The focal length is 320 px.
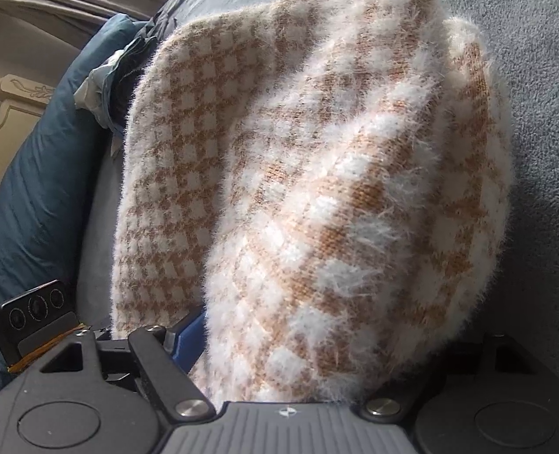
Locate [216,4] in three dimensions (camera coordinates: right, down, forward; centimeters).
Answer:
(-11.2, -38.6, 46.6)

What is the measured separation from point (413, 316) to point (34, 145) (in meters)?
0.983

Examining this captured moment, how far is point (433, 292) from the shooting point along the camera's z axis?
0.233ft

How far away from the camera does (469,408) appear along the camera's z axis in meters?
0.050

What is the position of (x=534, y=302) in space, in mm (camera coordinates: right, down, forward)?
(115, 34, 112)

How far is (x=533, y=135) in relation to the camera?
0.123 metres

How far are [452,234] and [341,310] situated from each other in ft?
0.109

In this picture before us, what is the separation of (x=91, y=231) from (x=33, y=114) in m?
0.939

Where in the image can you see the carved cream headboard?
(5,130)

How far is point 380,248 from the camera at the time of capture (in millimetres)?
67

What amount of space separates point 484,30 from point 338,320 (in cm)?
20.1

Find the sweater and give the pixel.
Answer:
(335, 154)

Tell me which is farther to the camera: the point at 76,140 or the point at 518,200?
the point at 76,140

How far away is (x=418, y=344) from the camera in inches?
2.71

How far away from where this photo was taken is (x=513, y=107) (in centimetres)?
13.3

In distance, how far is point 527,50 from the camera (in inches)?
4.99

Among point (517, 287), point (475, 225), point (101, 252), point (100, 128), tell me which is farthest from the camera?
point (100, 128)

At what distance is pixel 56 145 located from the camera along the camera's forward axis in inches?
25.59

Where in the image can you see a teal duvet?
(19, 198)

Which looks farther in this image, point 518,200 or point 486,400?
point 518,200
